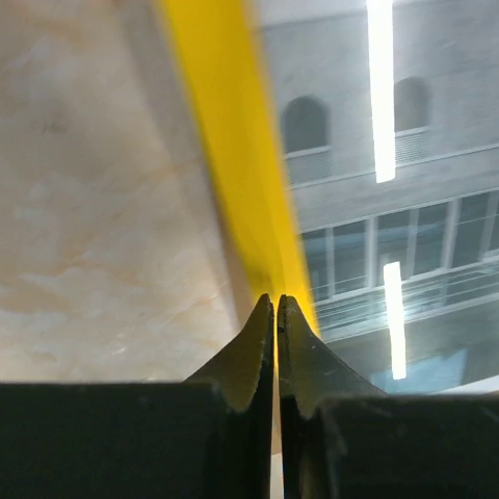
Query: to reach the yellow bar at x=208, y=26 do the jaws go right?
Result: no
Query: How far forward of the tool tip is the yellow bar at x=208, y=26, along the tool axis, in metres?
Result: roughly 0.047 metres
